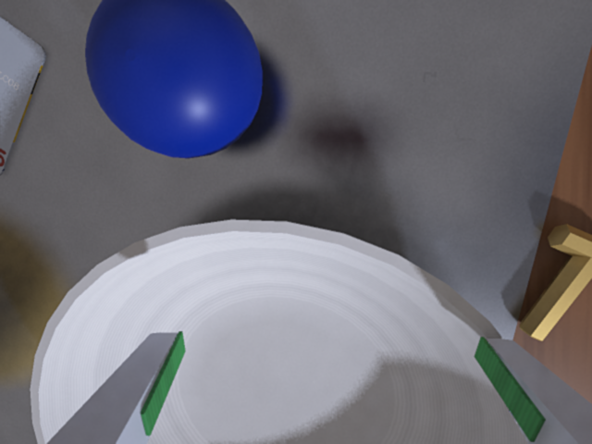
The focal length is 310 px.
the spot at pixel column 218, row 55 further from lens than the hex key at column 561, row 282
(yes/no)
No
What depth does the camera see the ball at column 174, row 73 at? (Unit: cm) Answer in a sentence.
The camera sees the ball at column 174, row 73 at a depth of 6.4 cm.
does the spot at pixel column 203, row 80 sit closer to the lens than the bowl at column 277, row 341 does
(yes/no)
Yes
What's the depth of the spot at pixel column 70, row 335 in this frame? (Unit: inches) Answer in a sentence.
The distance from the camera to the spot at pixel column 70, row 335 is 3.9 in.
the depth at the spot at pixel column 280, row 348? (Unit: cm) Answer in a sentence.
The spot at pixel column 280, row 348 has a depth from the camera of 12.1 cm.
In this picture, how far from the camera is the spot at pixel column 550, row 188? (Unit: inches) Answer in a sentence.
From the lens, the spot at pixel column 550, row 188 is about 3.9 in away.
